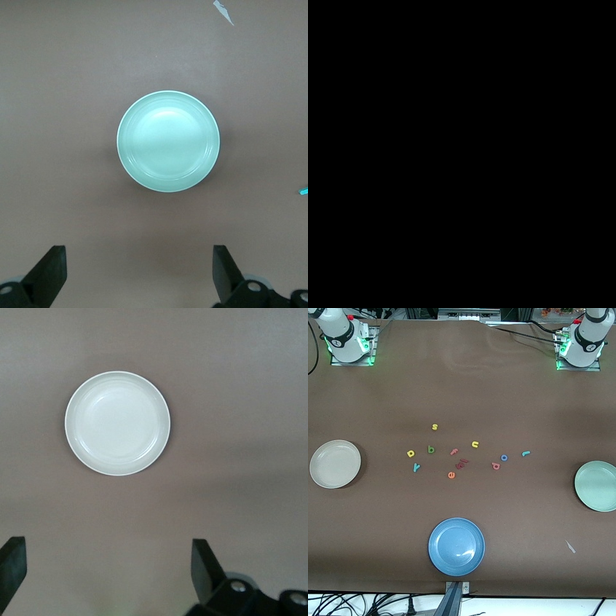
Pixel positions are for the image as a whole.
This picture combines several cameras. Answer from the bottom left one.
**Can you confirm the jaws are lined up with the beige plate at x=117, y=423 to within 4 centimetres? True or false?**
false

